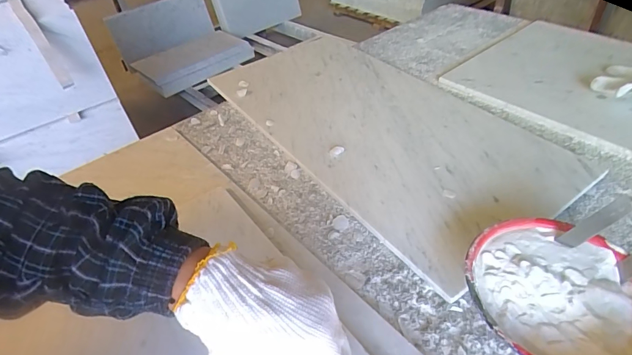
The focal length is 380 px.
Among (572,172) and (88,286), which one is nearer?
(88,286)

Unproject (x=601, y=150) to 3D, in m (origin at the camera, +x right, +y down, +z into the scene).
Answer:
(0.404, -0.038, 0.534)

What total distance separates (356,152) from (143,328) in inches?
13.61

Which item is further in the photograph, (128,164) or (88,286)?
(128,164)

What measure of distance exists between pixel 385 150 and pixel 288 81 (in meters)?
0.265

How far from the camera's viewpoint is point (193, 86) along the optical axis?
1.877m

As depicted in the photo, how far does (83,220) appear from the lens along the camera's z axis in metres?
0.259

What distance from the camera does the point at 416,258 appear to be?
0.410 meters

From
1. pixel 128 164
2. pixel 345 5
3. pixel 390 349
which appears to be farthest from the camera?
pixel 345 5

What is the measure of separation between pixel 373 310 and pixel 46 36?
1.338 metres

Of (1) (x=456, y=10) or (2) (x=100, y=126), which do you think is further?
(2) (x=100, y=126)

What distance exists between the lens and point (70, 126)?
4.210 feet

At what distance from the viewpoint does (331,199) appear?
1.623 feet

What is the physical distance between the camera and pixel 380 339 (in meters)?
0.350

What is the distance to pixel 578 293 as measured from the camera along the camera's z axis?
1.127 feet

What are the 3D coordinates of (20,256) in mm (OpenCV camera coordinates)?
(-191, 51, 243)

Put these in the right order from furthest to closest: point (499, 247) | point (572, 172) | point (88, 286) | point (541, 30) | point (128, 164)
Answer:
point (541, 30), point (128, 164), point (572, 172), point (499, 247), point (88, 286)

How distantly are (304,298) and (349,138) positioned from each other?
0.356 m

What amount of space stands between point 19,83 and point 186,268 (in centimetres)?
129.2

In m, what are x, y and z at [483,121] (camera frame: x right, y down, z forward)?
(0.262, -0.087, 0.587)

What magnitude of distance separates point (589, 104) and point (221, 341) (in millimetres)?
658

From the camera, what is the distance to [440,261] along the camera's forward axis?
15.91 inches

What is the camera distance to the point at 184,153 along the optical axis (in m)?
0.579
